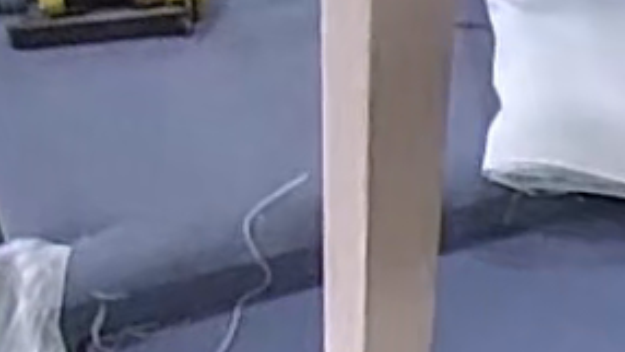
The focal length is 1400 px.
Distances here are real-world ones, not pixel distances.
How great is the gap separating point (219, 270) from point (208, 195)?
65mm

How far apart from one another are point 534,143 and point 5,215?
45.8 cm

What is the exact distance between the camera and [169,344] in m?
1.086

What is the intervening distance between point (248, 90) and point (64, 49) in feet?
0.761

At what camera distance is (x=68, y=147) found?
1.227 metres

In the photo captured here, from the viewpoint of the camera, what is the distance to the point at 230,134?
3.906 ft

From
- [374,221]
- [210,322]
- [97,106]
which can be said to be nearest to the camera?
[374,221]

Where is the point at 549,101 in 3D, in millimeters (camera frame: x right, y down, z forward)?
(200, -63, 1188)

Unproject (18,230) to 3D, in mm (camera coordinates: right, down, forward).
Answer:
(-249, 46, 1173)

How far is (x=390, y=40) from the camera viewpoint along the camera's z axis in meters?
0.545

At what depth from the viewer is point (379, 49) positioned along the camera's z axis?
0.544 meters

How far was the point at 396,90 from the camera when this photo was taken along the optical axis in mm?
559

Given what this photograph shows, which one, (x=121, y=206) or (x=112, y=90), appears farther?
(x=112, y=90)

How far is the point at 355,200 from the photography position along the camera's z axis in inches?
22.93

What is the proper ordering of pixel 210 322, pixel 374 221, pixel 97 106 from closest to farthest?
1. pixel 374 221
2. pixel 210 322
3. pixel 97 106

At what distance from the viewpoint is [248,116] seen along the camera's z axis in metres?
1.208

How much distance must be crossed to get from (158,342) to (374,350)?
1.577 feet

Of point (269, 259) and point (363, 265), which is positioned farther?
point (269, 259)

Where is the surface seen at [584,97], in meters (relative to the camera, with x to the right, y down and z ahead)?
(0.227, -0.066, 1.179)

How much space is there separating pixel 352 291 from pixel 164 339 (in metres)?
0.496

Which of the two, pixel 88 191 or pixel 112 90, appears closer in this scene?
pixel 88 191

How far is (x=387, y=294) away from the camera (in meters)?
0.613

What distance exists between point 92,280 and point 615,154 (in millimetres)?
438
